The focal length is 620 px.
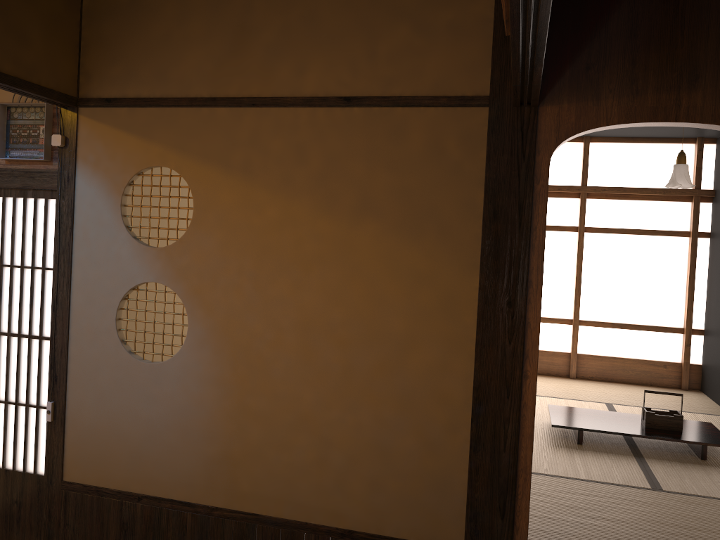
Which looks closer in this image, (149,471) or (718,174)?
(149,471)

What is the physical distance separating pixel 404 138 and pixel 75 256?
1862 mm

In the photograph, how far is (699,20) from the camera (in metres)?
2.57

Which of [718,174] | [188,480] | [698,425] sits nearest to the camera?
[188,480]

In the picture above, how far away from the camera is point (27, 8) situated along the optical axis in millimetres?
2948

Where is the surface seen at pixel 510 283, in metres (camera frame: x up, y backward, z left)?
(-0.14, -2.76, -0.67)

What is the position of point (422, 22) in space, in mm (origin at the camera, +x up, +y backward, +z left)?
(1054, -2858, -285)

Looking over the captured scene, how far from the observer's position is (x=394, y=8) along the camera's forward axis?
114 inches

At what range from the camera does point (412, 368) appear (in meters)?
2.88

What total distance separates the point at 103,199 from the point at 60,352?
86 cm

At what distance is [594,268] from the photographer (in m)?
10.6

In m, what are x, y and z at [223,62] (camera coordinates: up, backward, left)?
(0.94, -3.10, 0.68)

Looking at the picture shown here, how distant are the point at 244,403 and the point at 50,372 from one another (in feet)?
3.72

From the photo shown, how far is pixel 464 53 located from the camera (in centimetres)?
281

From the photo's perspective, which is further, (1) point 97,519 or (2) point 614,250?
(2) point 614,250

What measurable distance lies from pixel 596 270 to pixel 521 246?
8.56 m

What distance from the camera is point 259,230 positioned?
306 centimetres

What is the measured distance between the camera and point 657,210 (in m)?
10.5

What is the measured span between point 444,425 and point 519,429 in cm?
33

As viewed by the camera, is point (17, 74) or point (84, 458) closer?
point (17, 74)

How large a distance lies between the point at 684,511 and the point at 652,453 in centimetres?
99

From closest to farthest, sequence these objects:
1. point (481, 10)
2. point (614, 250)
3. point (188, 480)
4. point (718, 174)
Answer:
point (481, 10) < point (188, 480) < point (718, 174) < point (614, 250)

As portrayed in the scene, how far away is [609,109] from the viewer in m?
2.66
